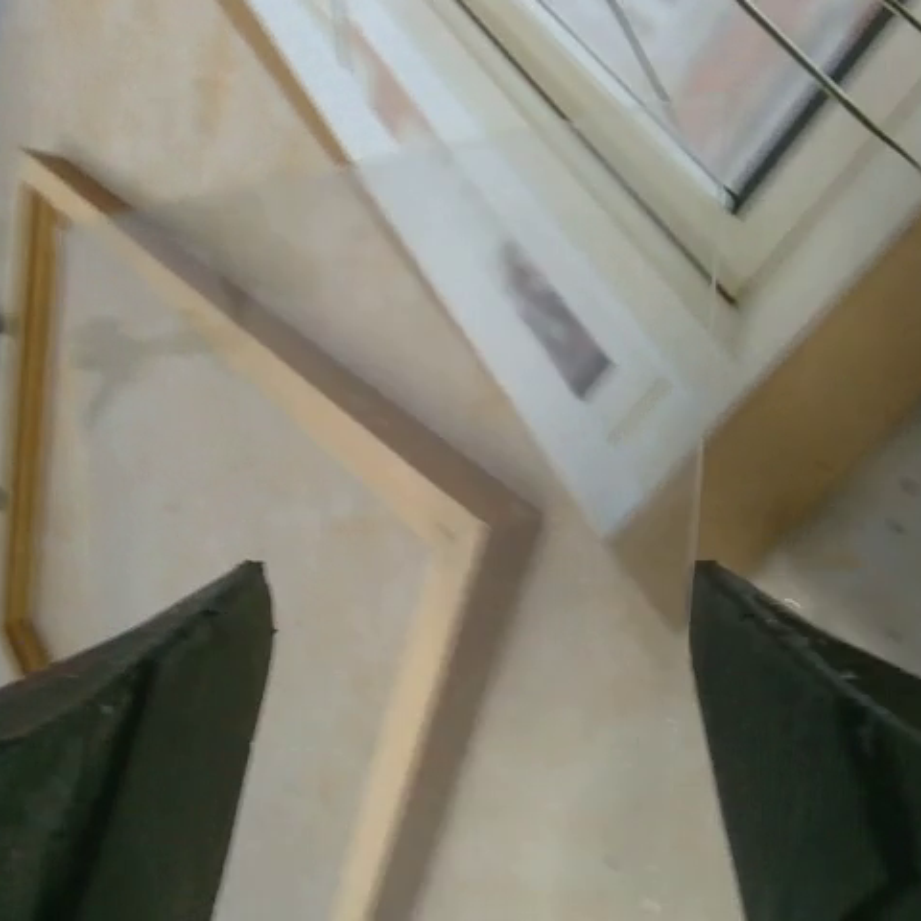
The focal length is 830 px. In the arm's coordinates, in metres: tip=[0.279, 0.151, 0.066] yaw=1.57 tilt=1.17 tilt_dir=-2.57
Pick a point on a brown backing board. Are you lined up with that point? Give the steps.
Brown backing board: pixel (916, 327)
Spot straight below the gripper: (644, 566)
Error right in the picture ≈ 0.057 m
Error up in the picture ≈ 0.043 m
Picture right, in the arm's axes = (cos(yaw), sin(yaw)) = (cos(1.57), sin(1.57)) = (0.001, 1.000)
Picture up, in the arm's axes = (-sin(yaw), cos(yaw)) = (-1.000, 0.001)
Move = error right × picture right + error up × picture up = 0.057 × (0.001, 1.000) + 0.043 × (-1.000, 0.001) = (-0.043, 0.057) m
New position = tip + move = (0.279, 0.151) + (-0.043, 0.057) = (0.236, 0.208) m
Length of the move = √((-0.043)² + 0.057²) = 0.071 m
Lined up (within 0.02 m)? 0.071 ≥ 0.02, so no
